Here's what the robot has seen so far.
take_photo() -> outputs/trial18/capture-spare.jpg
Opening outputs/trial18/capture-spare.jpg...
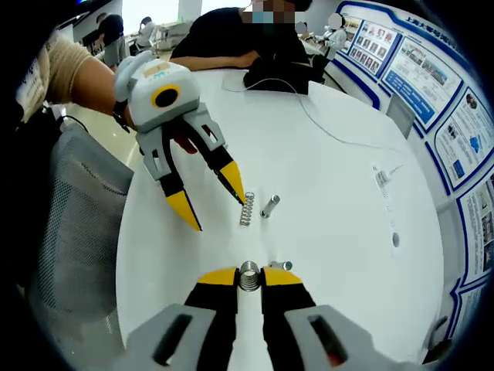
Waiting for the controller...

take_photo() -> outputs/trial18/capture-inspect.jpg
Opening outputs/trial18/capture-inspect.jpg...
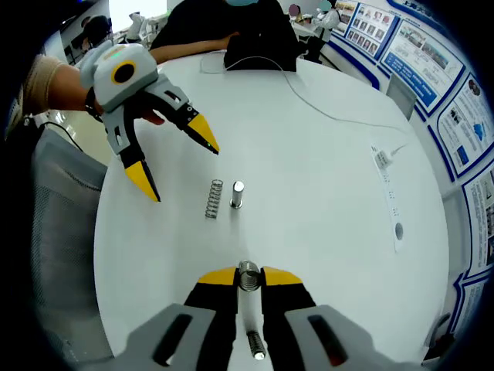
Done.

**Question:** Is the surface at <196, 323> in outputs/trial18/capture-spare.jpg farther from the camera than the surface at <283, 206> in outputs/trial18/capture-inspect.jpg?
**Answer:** Nope

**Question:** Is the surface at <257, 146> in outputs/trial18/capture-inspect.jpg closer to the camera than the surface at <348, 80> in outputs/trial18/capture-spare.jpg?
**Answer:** Yep

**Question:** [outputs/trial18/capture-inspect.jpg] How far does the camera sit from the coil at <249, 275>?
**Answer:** 11.0 centimeters

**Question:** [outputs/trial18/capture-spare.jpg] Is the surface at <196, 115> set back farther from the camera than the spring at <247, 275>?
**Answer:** Yep

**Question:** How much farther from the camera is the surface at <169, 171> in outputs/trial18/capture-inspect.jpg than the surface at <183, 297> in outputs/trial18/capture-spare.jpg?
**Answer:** 4.9 centimeters

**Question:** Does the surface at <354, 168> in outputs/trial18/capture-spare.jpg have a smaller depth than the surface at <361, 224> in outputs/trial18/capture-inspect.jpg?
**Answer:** Nope

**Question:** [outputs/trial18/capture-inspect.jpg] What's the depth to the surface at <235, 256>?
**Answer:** 19.6 centimeters

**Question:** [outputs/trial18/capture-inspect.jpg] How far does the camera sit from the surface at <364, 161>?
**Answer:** 29.4 centimeters

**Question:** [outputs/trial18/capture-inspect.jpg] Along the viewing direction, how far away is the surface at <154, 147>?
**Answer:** 24.2 centimeters

